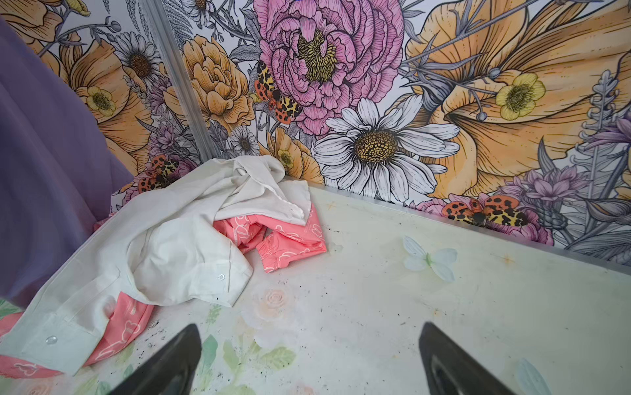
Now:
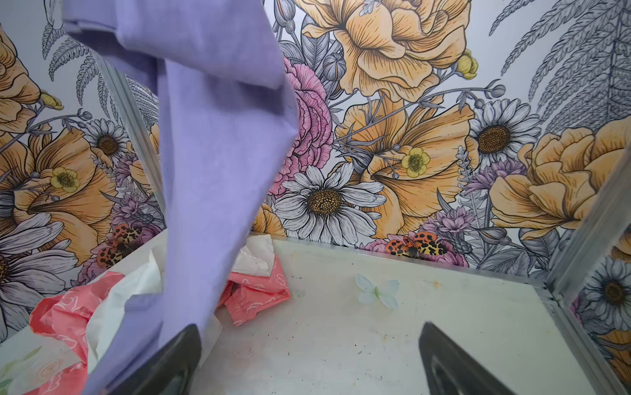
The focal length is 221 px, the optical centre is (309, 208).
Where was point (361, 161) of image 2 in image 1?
[435, 94]
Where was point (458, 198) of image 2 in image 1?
[572, 154]
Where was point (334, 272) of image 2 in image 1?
[378, 230]
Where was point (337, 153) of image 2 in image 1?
[403, 81]
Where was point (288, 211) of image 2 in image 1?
[329, 156]
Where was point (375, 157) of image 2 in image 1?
[457, 88]
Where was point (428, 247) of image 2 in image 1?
[502, 215]
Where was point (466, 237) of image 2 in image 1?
[565, 208]
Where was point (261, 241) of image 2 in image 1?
[297, 187]
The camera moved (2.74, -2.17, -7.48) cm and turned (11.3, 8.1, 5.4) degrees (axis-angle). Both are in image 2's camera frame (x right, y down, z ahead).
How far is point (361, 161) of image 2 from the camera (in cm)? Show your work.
Same point in image 1: (435, 94)
Lens distortion: small, but non-square pixels can throw off triangulation
Depth by eye ≈ 55.4 cm
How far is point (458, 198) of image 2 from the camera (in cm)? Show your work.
Same point in image 1: (572, 154)
Lens distortion: small
Corrected for the turn = (572, 154) rotated by (-11.3, -8.1, -5.4) degrees = (497, 184)
Shift in x = 497 − 458 = 39 px
Pixels from centre = 497 − 309 = 188 px
Depth = (focal length × move right − pixels from centre × move ahead) / shift = (221 × 2.74 − 188 × (-7.48)) / 39 = (605.54 − (-1406.24)) / 39 = 2011.78 / 39 = 51.6 cm
